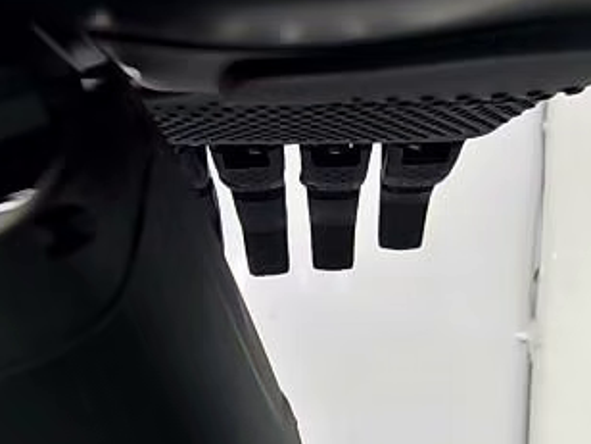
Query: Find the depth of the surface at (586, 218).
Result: ~49.4 cm.
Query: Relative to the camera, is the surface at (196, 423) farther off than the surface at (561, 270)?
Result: No.
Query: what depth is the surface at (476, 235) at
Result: ~51.9 cm.
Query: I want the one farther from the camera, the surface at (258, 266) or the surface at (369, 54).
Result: The surface at (258, 266).
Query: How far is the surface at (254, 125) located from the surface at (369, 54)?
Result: ~3.3 cm.
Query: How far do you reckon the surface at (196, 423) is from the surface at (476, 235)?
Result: ~48.7 cm.
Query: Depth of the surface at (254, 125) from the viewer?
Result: ~9.0 cm.
